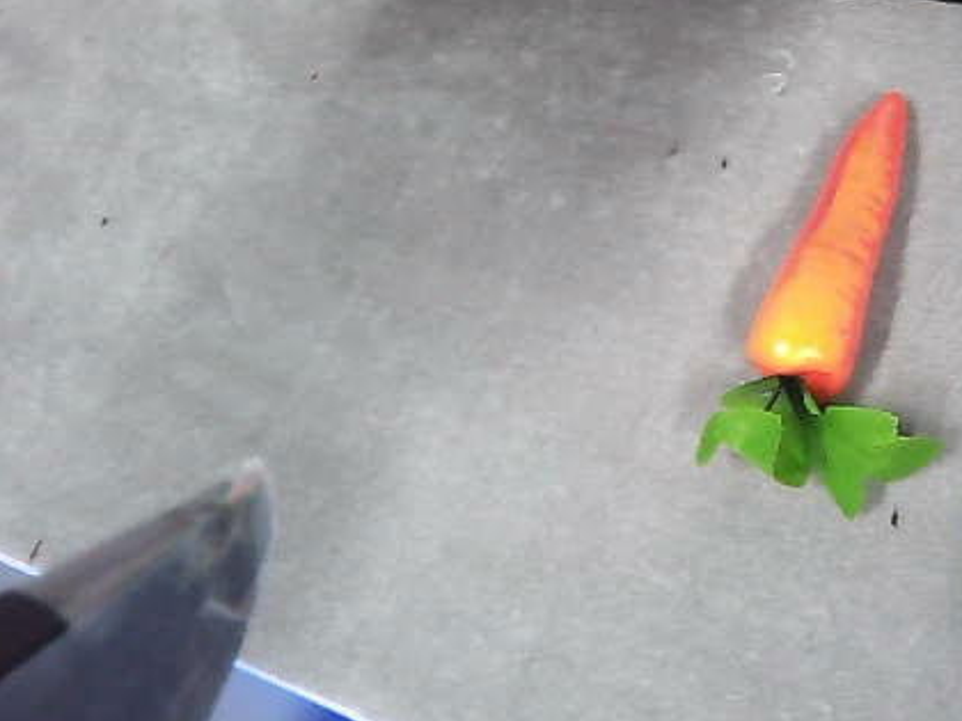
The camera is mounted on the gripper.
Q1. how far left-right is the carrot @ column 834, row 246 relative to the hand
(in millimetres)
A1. 74 millimetres to the right

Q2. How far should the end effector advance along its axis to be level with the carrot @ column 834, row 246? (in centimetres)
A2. 24.4 centimetres

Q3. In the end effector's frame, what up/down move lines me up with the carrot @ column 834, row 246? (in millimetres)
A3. 46 millimetres down

